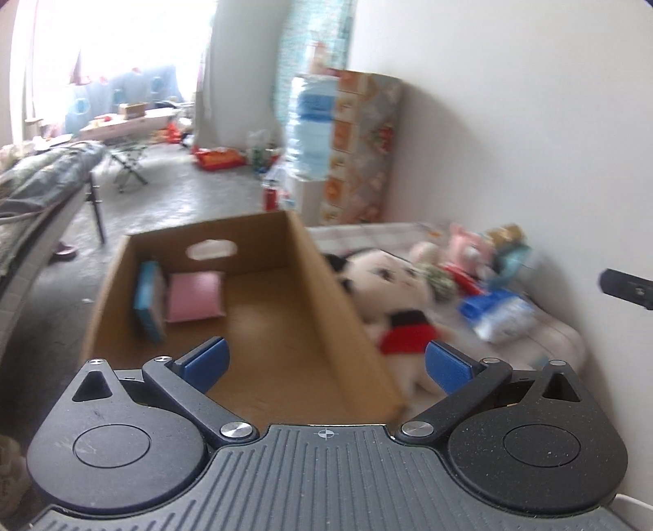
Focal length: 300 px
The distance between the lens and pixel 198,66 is 1.944 metres.
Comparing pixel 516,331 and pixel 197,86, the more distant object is pixel 197,86.
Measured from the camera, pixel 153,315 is 0.349 metres away.
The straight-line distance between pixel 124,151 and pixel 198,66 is 0.938 metres.
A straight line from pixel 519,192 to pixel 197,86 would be 2.443 metres long.
